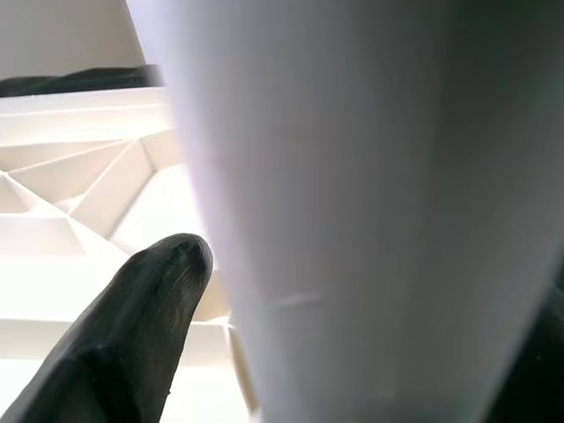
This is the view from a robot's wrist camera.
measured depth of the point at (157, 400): 7.0 cm
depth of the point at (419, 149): 8.1 cm
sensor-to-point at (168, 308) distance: 7.0 cm
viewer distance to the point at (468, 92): 7.6 cm
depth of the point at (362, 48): 7.7 cm
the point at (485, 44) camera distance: 7.6 cm
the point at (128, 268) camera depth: 9.3 cm
